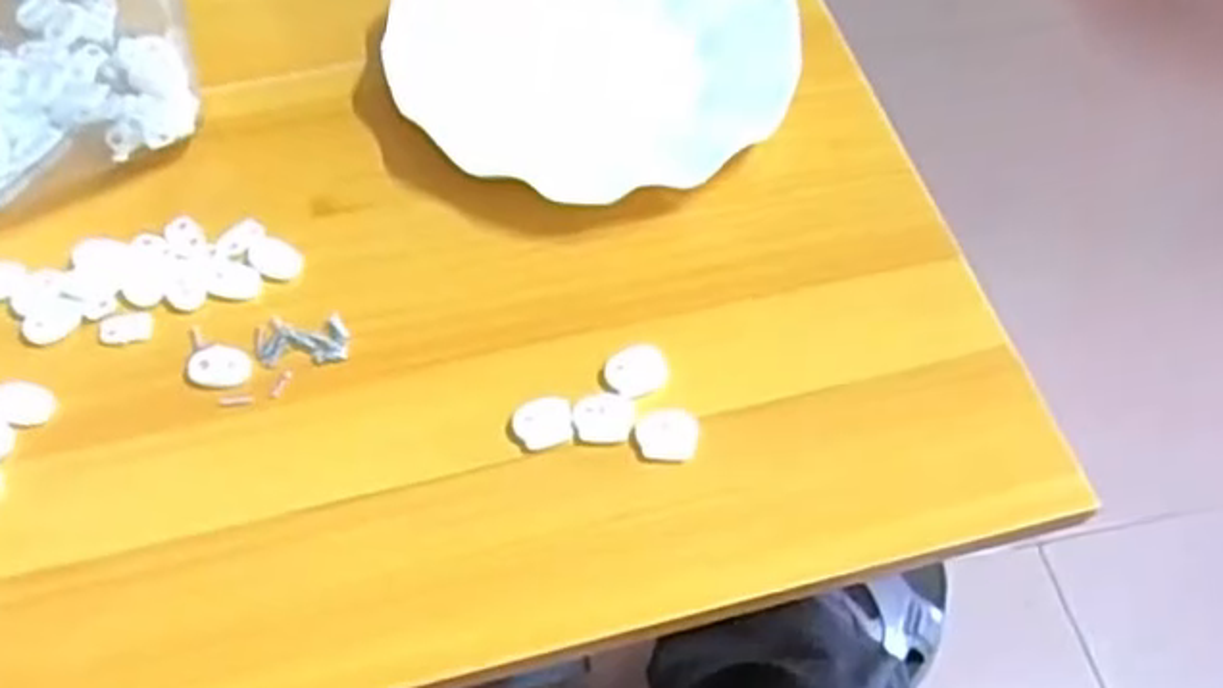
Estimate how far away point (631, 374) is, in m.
0.457
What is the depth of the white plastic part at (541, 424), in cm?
44.8
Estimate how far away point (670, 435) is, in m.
0.443
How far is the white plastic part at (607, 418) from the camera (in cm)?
44.9
